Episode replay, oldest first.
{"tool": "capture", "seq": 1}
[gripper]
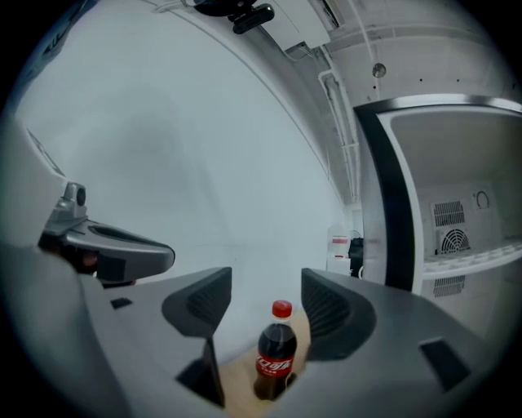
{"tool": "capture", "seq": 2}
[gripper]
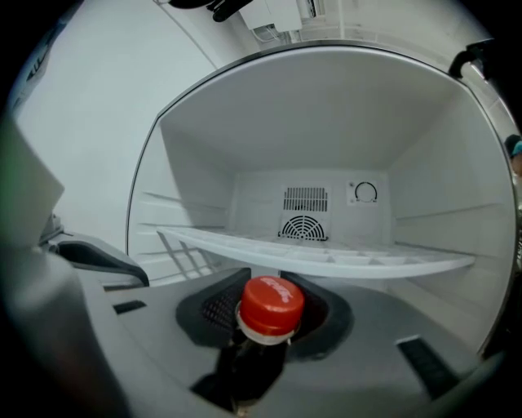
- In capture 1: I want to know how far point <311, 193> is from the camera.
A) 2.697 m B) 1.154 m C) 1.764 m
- B
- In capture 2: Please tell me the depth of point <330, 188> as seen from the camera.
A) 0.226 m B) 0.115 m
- A
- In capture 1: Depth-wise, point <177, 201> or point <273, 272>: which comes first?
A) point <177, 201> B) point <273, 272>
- A
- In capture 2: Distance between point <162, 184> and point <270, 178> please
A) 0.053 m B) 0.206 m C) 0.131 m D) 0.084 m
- B
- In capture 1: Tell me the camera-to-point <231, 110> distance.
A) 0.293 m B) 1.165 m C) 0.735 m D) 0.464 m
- D
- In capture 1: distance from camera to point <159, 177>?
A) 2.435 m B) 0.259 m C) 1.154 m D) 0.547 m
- B
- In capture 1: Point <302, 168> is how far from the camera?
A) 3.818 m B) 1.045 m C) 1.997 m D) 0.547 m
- B
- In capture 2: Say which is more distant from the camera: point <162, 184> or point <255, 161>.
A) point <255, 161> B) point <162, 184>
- A
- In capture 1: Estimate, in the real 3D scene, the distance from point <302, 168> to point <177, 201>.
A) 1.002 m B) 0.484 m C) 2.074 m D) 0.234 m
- A
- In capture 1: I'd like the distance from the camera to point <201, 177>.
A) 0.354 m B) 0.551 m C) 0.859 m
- A
